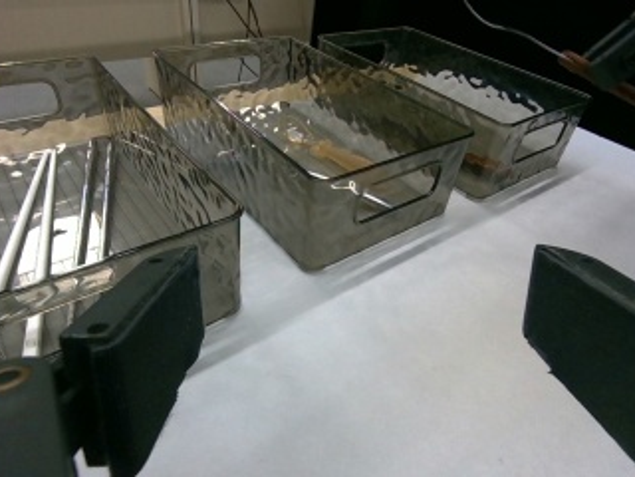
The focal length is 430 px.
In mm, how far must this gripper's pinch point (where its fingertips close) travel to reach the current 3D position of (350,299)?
175

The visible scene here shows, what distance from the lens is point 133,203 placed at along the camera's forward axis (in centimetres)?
33.8

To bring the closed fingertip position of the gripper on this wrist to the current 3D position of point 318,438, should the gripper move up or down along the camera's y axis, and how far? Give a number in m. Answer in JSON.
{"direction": "down", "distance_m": 0.091}

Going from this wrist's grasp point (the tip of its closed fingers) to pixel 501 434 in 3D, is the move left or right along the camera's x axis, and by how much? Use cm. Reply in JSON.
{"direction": "right", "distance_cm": 8.2}

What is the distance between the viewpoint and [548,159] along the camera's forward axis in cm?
43.4

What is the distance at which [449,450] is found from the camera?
21.1 centimetres

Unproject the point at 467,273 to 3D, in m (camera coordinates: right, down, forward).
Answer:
(0.111, 0.026, 0.314)

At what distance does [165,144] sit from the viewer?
28.5 centimetres

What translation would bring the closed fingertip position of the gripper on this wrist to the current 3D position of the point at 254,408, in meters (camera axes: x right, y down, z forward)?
(-0.045, 0.079, 0.108)

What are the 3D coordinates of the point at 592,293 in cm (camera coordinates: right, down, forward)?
(4.9, 1.0, 7.5)

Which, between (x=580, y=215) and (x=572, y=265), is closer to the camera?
(x=572, y=265)

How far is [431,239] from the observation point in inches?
13.43

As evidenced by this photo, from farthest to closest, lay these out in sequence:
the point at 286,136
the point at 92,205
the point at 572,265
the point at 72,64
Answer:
the point at 286,136 → the point at 72,64 → the point at 92,205 → the point at 572,265

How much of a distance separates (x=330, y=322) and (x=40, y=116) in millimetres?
312

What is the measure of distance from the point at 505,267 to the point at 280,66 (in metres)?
0.328

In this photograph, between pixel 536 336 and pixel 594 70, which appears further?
pixel 594 70

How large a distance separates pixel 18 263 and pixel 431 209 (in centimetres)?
29.5

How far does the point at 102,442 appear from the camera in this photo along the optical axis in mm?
69

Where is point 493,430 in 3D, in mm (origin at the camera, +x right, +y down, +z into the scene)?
(92, 100, 221)

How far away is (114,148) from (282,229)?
19.9cm

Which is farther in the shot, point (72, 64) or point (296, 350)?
point (72, 64)

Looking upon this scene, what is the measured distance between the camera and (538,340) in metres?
0.090

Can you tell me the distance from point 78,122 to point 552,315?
424mm

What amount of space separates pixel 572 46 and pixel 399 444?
0.827 m

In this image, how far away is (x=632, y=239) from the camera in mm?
366

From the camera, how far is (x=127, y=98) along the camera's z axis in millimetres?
323

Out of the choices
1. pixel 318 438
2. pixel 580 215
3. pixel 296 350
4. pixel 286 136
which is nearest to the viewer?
pixel 318 438
